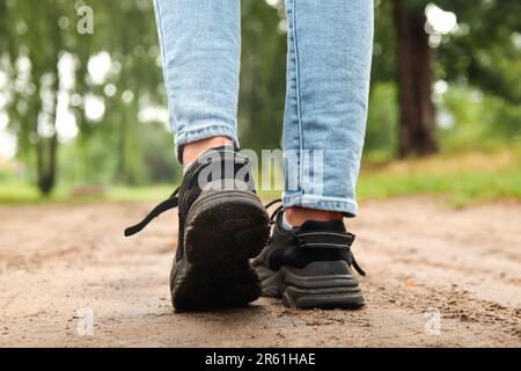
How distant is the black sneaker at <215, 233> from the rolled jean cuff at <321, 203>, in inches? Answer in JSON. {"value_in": 6.6}
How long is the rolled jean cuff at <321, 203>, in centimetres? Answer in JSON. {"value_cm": 9.7}
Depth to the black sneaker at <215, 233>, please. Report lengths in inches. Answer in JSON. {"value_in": 47.4}
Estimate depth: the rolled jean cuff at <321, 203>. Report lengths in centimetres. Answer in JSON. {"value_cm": 130.2}
